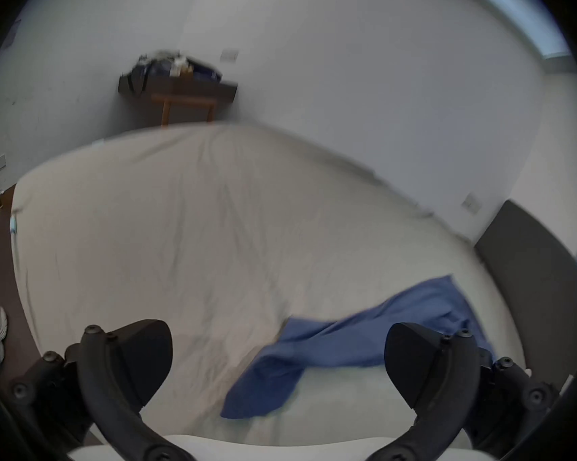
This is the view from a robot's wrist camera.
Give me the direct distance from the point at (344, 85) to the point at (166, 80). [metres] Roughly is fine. Approx. 1.10 m
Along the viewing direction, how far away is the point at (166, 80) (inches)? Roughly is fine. Approx. 31 in
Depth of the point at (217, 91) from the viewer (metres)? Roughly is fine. Approx. 1.12 m
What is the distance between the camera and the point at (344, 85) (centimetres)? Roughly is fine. Approx. 93 cm
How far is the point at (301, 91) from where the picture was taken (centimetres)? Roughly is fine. Approx. 107 cm
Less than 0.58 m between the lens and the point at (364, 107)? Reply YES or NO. NO
